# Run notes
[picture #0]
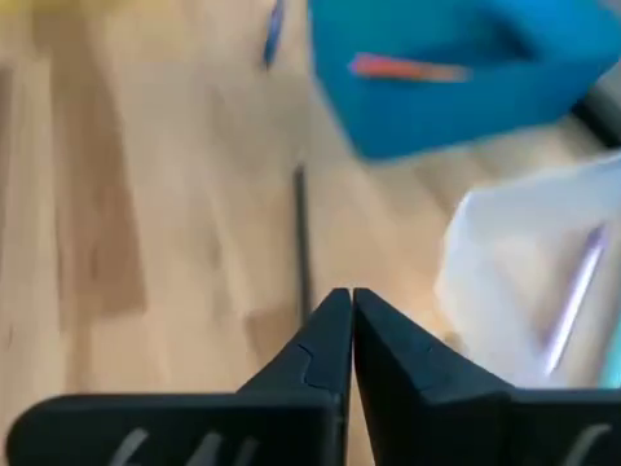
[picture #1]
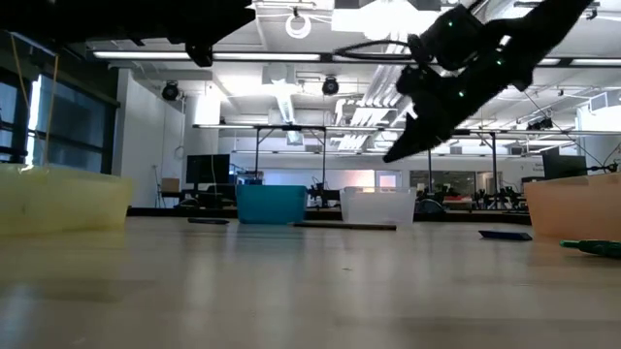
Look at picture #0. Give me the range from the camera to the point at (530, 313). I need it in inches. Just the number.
9.0
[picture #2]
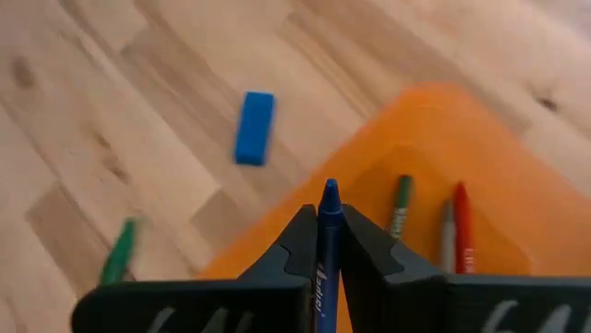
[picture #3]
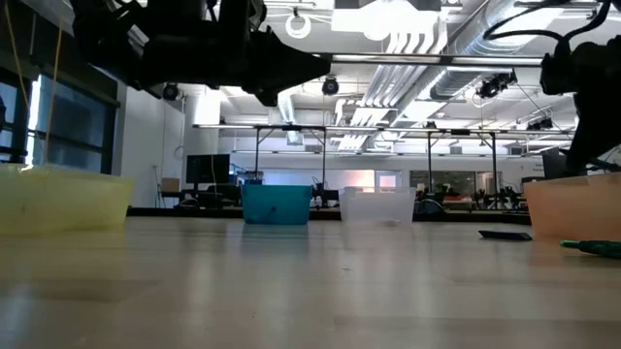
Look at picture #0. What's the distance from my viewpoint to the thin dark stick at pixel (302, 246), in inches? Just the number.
9.4
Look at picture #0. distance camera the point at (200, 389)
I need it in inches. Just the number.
7.8
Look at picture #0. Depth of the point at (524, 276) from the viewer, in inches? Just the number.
9.4
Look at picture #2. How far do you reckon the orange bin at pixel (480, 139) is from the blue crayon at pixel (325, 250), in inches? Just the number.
5.6
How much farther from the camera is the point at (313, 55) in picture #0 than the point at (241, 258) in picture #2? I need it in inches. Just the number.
4.2
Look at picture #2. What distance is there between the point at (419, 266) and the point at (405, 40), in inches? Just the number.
6.9
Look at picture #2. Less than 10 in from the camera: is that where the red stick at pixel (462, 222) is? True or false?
true
